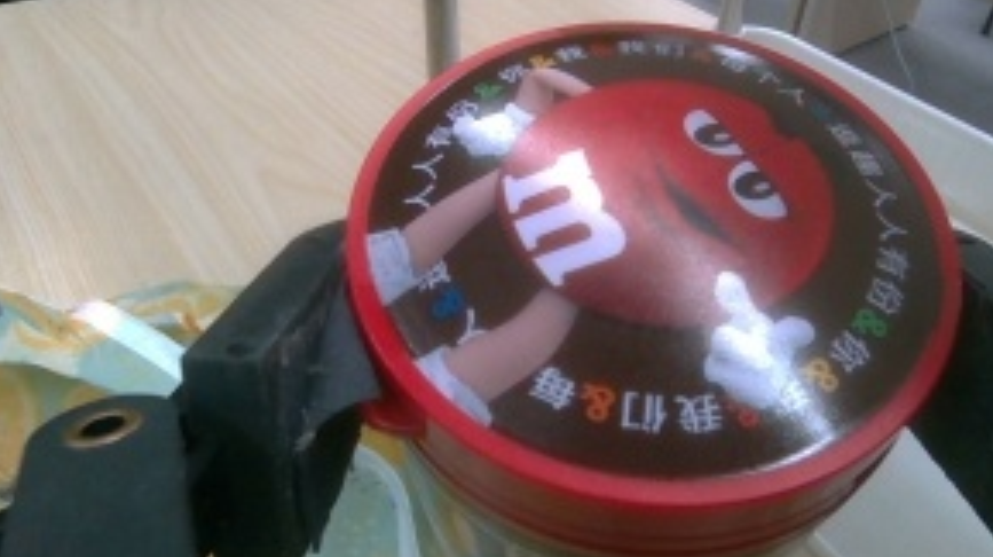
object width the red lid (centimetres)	6.3
